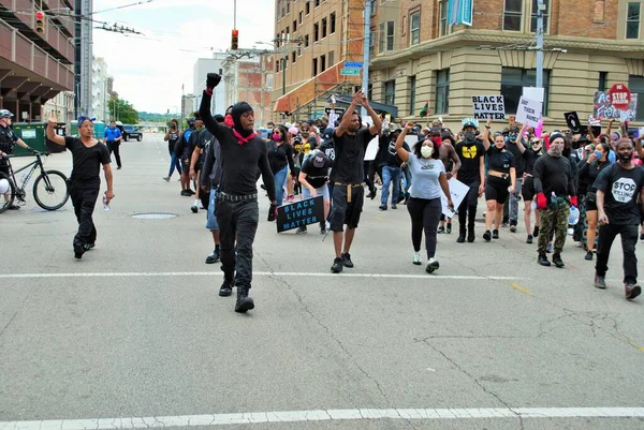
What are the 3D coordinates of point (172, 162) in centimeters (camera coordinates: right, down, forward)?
(-430, -151, 2058)

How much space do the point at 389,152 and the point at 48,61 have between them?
38.3m

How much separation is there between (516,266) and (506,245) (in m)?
2.07

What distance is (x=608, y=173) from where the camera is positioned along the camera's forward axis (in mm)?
8508

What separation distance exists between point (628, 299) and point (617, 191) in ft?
4.14

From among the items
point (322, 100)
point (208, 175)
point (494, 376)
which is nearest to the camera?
point (494, 376)

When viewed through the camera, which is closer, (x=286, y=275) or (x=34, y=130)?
(x=286, y=275)

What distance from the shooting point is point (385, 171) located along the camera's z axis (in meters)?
16.6

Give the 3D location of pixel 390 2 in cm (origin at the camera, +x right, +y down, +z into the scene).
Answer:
(381, -1189, 4009)

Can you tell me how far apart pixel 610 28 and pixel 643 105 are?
437 centimetres

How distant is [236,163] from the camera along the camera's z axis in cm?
698

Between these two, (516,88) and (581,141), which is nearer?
(581,141)

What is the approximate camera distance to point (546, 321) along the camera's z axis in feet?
23.2

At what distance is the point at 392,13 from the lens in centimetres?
3984

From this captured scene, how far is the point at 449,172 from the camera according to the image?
12398 mm

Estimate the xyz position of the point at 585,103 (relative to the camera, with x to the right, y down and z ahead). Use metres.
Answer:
(12.52, -5.30, 34.03)

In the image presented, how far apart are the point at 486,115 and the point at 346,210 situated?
357 inches

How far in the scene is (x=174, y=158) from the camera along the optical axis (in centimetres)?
1998

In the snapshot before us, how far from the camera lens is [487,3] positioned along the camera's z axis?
32.9 m

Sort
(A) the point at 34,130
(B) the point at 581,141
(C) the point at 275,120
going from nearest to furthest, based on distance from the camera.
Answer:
1. (B) the point at 581,141
2. (A) the point at 34,130
3. (C) the point at 275,120

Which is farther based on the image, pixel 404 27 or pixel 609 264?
pixel 404 27

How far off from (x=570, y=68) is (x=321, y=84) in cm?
1755

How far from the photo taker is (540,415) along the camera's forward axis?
15.1 ft
